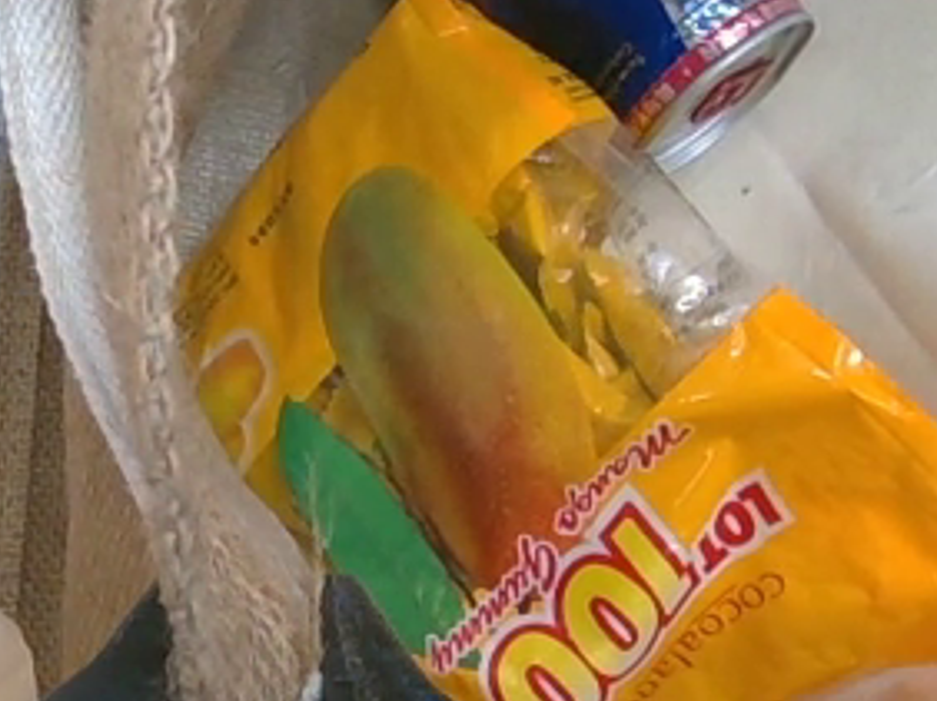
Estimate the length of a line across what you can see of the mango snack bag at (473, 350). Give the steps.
Physical size ~ 14.9 cm
Edges: (274, 159), (823, 686)
Size in pixels = sqrt((823 - 274)**2 + (686 - 159)**2) = 761 px
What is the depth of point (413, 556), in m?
0.25
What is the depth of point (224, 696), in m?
0.10
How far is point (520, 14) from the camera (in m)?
0.29
